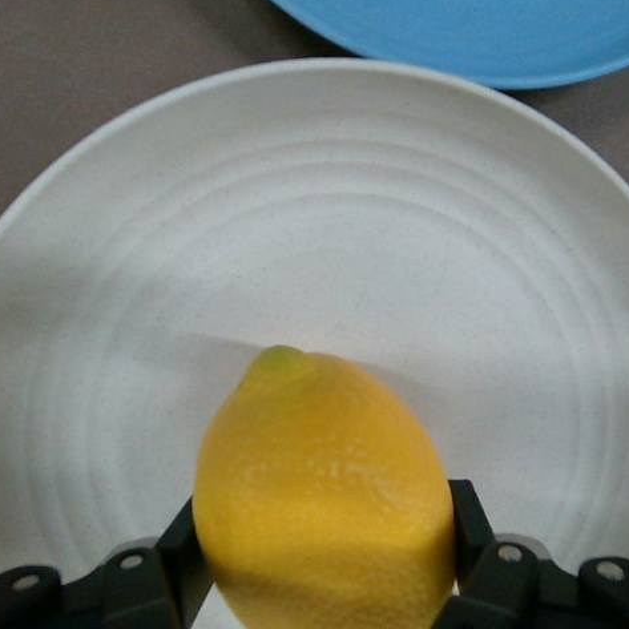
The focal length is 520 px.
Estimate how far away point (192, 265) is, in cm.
15.1
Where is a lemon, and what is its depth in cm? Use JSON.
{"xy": [323, 502], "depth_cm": 11.0}
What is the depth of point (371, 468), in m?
0.115
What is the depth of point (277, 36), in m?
0.154
